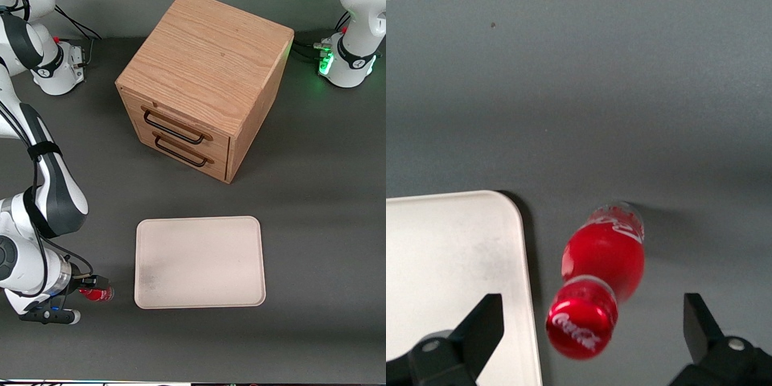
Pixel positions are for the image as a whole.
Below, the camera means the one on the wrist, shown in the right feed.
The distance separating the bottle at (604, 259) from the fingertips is 0.021 meters.
